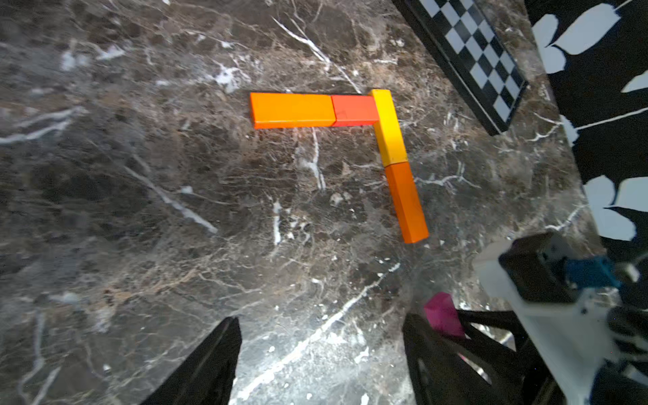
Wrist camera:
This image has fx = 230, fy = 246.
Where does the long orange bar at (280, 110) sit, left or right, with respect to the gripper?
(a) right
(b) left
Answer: (b)
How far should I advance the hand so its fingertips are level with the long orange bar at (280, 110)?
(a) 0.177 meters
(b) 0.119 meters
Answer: (a)
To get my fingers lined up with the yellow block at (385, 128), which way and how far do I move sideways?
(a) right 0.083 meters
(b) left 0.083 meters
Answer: (a)
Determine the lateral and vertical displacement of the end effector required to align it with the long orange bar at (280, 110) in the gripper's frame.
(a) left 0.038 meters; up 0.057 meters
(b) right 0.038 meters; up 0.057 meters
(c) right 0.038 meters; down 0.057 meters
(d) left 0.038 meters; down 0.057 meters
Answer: (a)
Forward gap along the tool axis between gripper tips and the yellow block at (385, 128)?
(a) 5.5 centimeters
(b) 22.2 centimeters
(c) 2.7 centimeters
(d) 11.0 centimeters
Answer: (b)
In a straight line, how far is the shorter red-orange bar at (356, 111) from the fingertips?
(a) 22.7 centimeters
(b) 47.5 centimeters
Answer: (a)
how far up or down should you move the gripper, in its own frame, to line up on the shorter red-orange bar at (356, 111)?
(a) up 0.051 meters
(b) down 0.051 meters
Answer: (a)
